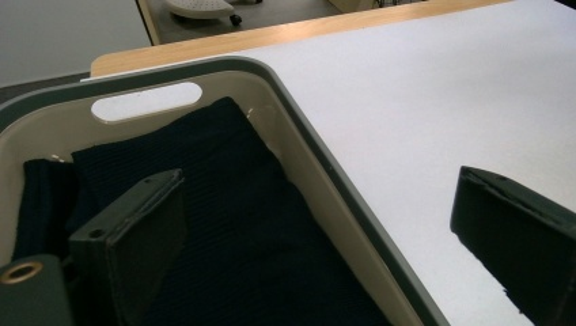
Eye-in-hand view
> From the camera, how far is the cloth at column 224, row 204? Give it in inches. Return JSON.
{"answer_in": 8.0}
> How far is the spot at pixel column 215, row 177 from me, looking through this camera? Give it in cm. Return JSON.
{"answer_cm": 21.4}
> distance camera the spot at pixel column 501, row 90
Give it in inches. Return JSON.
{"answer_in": 14.4}
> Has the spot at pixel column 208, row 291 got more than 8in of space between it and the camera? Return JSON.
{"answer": false}
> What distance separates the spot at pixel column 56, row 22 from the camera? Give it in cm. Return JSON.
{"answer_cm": 111.3}
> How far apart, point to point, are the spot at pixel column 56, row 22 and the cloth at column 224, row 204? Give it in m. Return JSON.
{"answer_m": 1.358}
